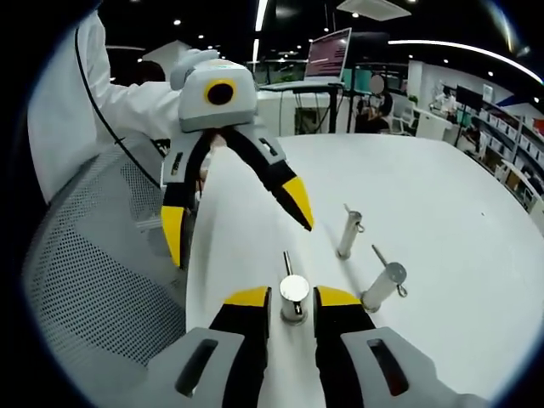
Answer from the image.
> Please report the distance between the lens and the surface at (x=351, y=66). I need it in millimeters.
Around 1302 mm.
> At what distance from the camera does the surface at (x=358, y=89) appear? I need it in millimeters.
Around 1412 mm.
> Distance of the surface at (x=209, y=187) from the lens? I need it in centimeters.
Around 32.6 cm.
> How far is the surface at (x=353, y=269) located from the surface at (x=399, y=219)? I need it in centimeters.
Around 12.5 cm.
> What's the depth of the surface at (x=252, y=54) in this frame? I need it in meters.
Around 3.740 m.
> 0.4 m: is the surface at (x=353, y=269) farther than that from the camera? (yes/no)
No.
